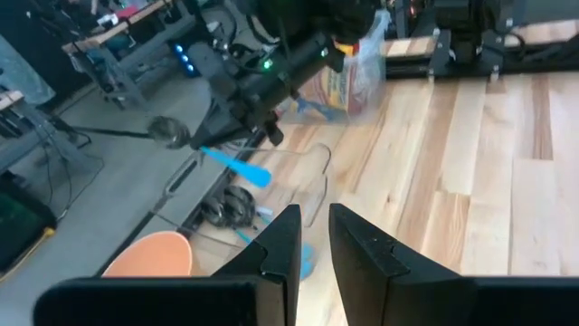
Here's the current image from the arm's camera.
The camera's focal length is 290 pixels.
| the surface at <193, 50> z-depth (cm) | 29.4 |
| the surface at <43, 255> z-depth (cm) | 204.4 |
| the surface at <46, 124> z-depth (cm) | 240.4 |
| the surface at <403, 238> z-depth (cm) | 38.1 |
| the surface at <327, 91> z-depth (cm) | 54.6 |
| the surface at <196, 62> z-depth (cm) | 28.8 |
